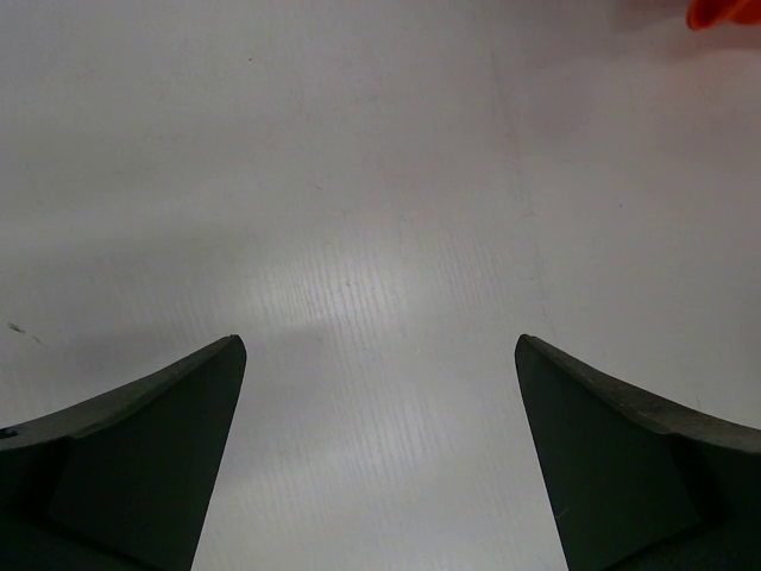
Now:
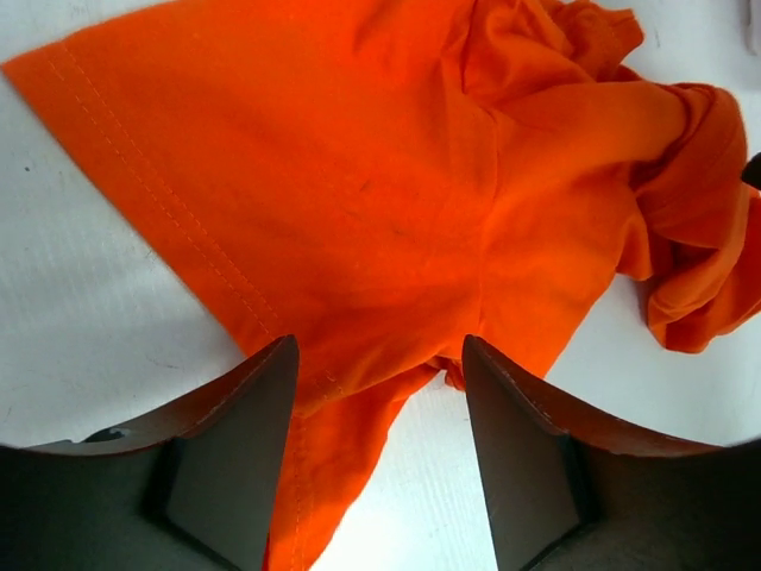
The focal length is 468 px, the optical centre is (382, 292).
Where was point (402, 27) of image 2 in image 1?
out of view
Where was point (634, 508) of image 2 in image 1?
on the gripper
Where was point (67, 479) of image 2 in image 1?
on the gripper
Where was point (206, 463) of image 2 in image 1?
on the gripper
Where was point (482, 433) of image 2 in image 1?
on the gripper
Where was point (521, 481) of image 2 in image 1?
on the gripper
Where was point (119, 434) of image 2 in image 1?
on the gripper
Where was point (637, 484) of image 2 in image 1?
on the gripper
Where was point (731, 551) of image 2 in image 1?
on the gripper
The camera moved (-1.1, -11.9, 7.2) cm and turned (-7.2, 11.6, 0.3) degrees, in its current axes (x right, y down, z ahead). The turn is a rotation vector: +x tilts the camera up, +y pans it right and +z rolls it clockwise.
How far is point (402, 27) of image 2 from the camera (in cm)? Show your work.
Match in image 1: out of view, so can't triangulate
Estimated depth ≈ 20.3 cm
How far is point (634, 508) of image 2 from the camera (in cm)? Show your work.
Match in image 1: it moves with the camera, so can't triangulate
Estimated depth ≈ 5.1 cm
